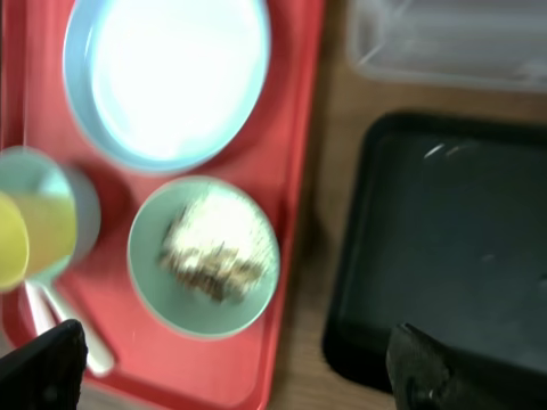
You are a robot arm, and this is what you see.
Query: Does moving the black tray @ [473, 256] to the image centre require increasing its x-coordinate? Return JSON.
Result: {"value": "no"}
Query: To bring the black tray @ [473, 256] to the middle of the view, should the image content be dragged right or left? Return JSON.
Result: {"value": "left"}
